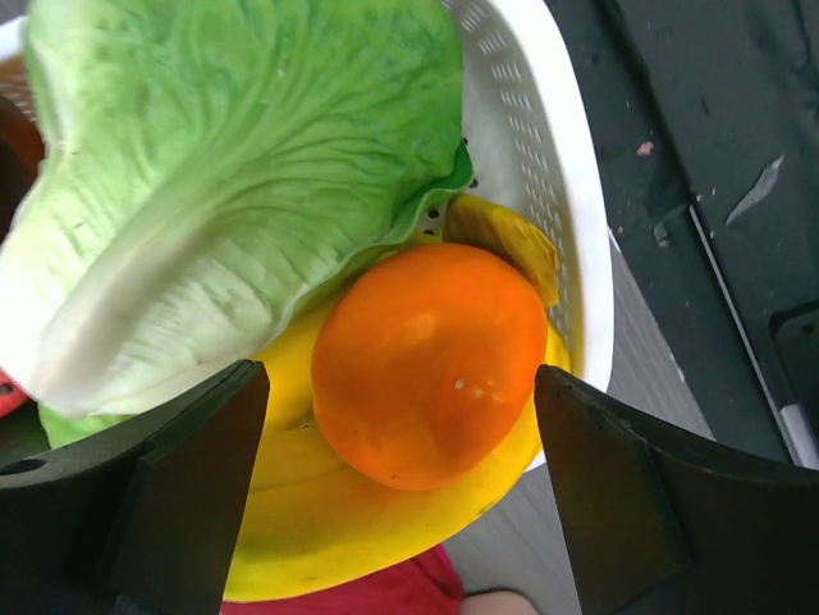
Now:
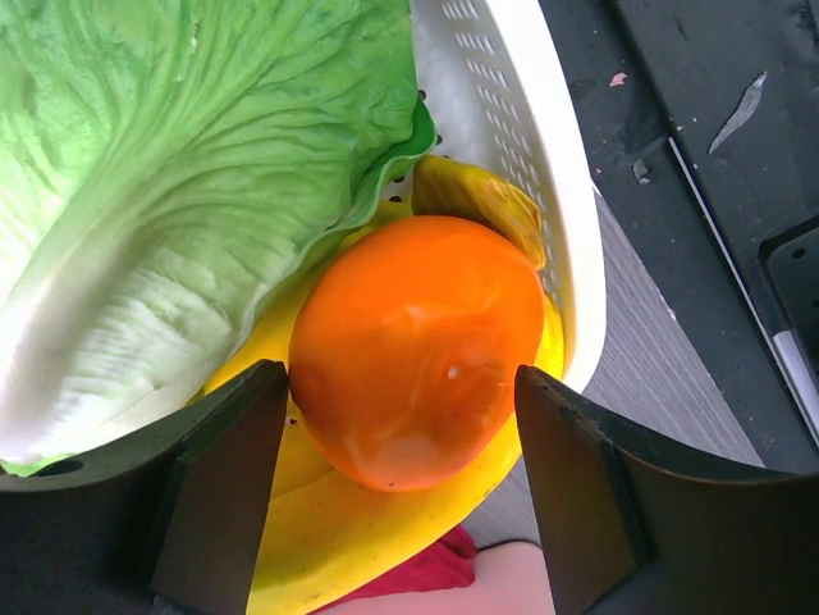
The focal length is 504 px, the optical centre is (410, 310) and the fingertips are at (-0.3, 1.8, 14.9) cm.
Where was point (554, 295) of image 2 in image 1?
[566, 336]
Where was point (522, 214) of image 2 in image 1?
[540, 253]
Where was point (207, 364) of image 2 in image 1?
[245, 349]
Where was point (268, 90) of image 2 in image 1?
[335, 119]
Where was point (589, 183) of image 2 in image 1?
[606, 230]
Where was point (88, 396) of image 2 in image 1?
[139, 362]
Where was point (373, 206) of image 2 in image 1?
[410, 228]
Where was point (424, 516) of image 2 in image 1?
[421, 524]
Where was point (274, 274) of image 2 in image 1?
[316, 277]
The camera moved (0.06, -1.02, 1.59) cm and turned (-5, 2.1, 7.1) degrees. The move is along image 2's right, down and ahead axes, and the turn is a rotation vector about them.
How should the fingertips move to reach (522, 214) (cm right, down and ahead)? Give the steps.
In image 1: (540, 253)
Lens distortion: small
Without the rotation = (540, 253) rotated by (5, -2.1, -7.1) degrees = (512, 194)
Disparity in y = 194 - 214 = -20 px
Pixels from centre = 194 - 310 = -116 px
Depth = (focal length × move down - pixels from centre × move ahead) / disparity = (504 × (-1.02) - (-116) × 1.59) / (-20) = (-514.08 - (-184.44)) / (-20) = -329.64 / (-20) = 16.5 cm
Right of the camera = (x - centre x) × depth / focal length = (522 - 410) × 16.5 / 504 = 3.7 cm
Down from the camera = (y - centre y) × depth / focal length = (214 - 310) × 16.5 / 504 = -3.1 cm
From the fingertips = (right, down, depth) - fingertips = (3.7, -3.1, 16.5) - (-0.3, 1.8, 14.9) = (4.0, -4.9, 1.6) cm
If I closed now, would that point be between the fingertips? no
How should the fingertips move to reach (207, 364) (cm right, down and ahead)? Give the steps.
In image 1: (245, 349)
Lens distortion: small
Without the rotation = (245, 349) rotated by (5, -2.1, -7.1) degrees = (229, 327)
Disparity in y = 327 - 364 = -37 px
Pixels from centre = 327 - 310 = 17 px
Depth = (focal length × move down - pixels from centre × move ahead) / disparity = (504 × (-1.02) - 17 × 1.59) / (-37) = (-514.08 - 27.03) / (-37) = -541.11 / (-37) = 14.6 cm
Right of the camera = (x - centre x) × depth / focal length = (207 - 410) × 14.6 / 504 = -5.9 cm
Down from the camera = (y - centre y) × depth / focal length = (364 - 310) × 14.6 / 504 = 1.6 cm
From the fingertips = (right, down, depth) - fingertips = (-5.9, 1.6, 14.6) - (-0.3, 1.8, 14.9) = (-5.6, -0.2, -0.3) cm
If I closed now, would that point be between the fingertips? no
